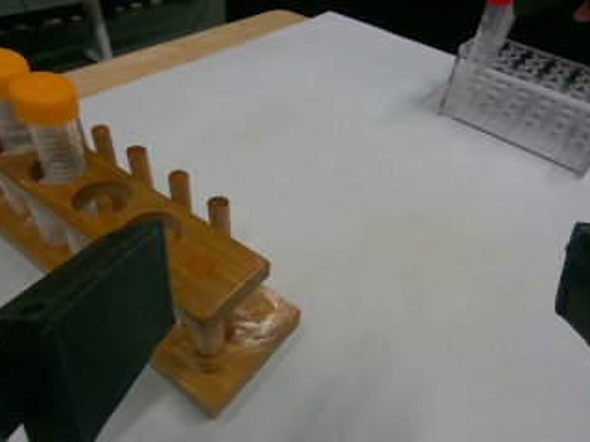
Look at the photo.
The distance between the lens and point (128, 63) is 0.488 m.
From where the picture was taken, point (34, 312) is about 0.060 m away.
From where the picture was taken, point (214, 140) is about 0.354 m away.
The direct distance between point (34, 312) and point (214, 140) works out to 0.307 m.
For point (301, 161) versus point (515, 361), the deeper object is point (301, 161).
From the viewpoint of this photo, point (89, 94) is 0.431 m away.
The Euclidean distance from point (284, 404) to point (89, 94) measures 0.382 m.
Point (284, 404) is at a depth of 0.199 m.
